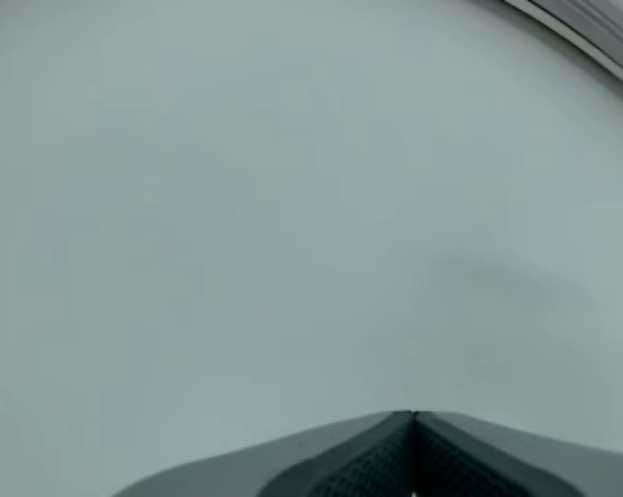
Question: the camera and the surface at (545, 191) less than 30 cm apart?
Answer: No

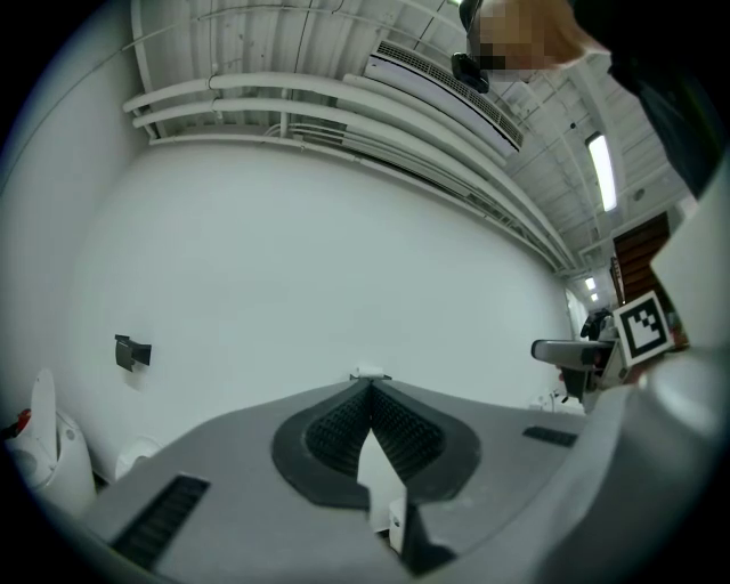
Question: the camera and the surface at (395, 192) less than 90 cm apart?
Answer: No

